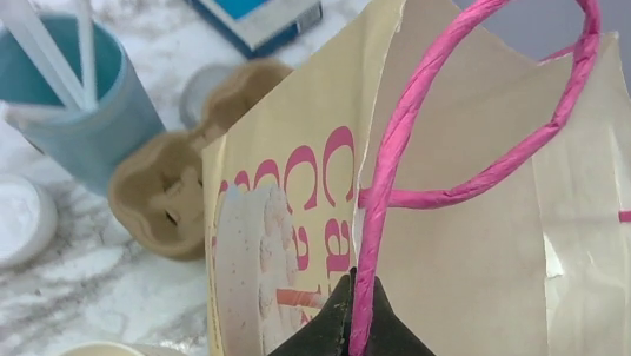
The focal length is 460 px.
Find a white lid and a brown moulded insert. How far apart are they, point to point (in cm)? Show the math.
White lid: pixel (27, 206), depth: about 44.5 cm
Brown moulded insert: pixel (155, 195), depth: about 45.0 cm
Offset across the image: about 12.5 cm
Depth offset = 45.0 - 44.5 = 0.5 cm
Straight-line distance = sqrt(offset across the image^2 + depth offset^2) = sqrt(12.5^2 + 0.5^2) = 12.5 cm
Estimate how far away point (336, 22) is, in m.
0.604
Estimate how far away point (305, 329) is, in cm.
9.8
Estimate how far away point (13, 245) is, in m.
0.431
